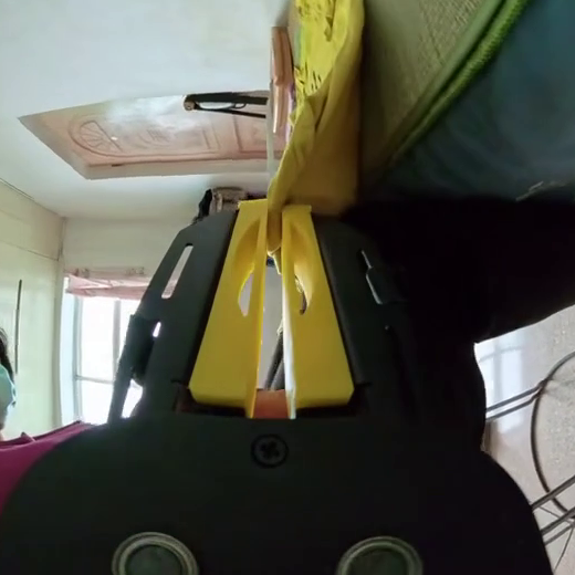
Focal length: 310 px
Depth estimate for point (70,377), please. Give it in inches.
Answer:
132.9 inches
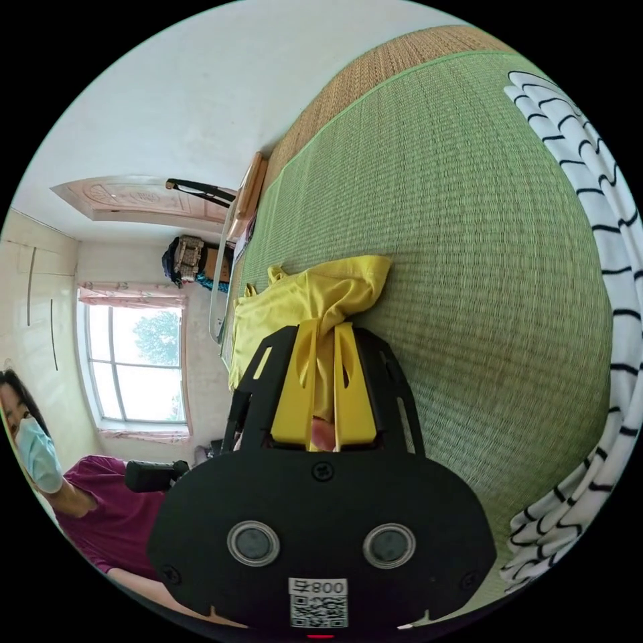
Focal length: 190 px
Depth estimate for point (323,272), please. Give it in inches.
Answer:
7.9 inches
